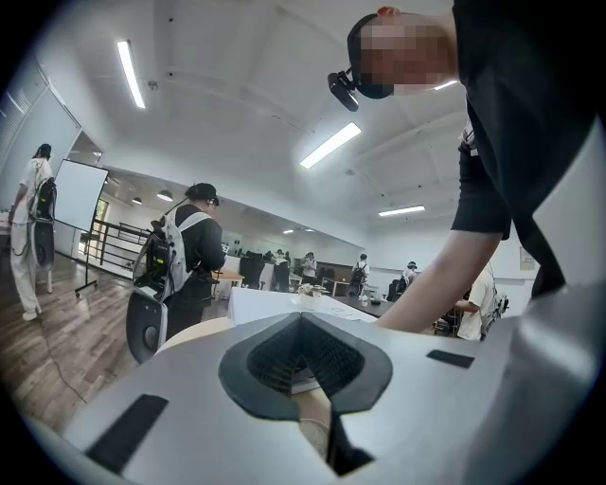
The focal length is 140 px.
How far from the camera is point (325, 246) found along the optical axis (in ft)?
22.017

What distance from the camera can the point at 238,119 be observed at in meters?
2.330

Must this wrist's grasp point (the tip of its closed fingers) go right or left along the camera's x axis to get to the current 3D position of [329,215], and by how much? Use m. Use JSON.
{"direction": "right", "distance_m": 0.909}

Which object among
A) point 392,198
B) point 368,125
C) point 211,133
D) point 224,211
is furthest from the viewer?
point 224,211

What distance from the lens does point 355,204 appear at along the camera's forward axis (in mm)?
4623

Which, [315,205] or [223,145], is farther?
[315,205]

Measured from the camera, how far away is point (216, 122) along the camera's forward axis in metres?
2.350

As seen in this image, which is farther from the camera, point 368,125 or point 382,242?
point 382,242

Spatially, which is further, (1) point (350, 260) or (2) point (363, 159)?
(1) point (350, 260)

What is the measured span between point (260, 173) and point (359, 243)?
4.252m

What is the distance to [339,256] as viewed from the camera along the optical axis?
721.8cm

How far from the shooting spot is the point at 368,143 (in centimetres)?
237.3

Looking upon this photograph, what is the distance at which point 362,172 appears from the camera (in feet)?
10.501

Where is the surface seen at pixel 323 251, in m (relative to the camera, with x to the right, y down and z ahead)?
(1.036, 0.400, 6.710)

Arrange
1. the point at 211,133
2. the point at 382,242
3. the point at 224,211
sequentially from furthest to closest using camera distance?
the point at 224,211
the point at 382,242
the point at 211,133

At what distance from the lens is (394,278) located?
454.5 centimetres

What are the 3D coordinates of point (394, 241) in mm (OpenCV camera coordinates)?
(3382, -73, 4686)

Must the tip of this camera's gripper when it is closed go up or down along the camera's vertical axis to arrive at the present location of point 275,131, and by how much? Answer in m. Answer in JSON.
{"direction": "up", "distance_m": 2.449}

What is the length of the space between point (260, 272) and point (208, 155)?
284.5 centimetres

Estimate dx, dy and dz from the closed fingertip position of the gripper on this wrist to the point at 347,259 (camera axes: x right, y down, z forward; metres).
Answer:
(1.999, 0.639, 5.882)

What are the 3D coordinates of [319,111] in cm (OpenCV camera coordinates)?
(32.0, -233.4, 199.3)

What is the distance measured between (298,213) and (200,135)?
312.0 cm

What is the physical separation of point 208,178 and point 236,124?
4.419 ft

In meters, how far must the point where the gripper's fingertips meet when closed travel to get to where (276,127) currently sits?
3.464

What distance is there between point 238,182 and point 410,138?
11.924ft

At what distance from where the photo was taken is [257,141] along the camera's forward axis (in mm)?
2895

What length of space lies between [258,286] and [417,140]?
419.4 centimetres
